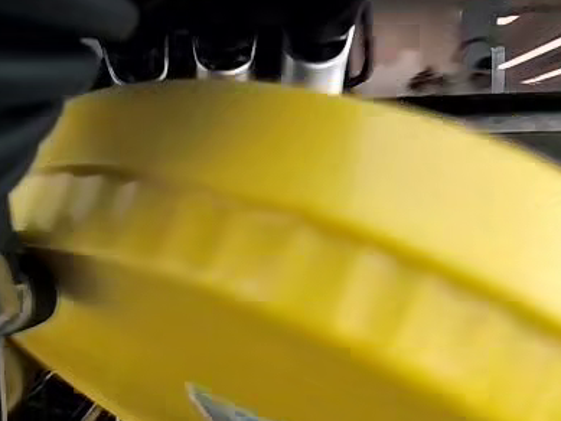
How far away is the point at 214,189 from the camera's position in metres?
0.074

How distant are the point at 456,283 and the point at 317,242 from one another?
1.9 cm

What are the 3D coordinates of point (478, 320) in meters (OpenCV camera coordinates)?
(0.027, 0.015, 0.071)

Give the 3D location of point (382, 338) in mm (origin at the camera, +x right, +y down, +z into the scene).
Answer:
(15, 19, 72)

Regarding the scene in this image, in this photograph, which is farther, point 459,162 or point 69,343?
point 69,343

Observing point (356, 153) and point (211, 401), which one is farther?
point (211, 401)

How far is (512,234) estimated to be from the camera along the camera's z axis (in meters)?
0.071

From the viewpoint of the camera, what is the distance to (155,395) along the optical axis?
139 mm

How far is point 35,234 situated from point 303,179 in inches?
2.19

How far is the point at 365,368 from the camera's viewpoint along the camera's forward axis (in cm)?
7.5

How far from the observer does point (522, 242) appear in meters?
0.071

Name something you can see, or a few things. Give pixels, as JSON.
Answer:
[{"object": "yellow plate", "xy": [358, 302]}]

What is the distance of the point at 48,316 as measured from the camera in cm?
10.4

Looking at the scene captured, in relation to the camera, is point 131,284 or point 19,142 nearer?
point 19,142

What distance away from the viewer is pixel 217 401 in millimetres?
123

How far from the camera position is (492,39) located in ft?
0.882
